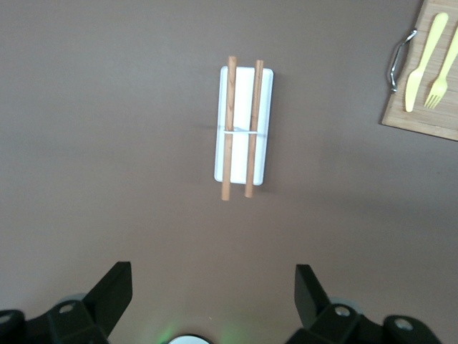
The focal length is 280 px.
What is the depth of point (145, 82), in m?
0.59
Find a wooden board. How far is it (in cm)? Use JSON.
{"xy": [438, 122], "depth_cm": 54.0}
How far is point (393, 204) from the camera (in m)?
0.60
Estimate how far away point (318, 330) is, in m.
0.10
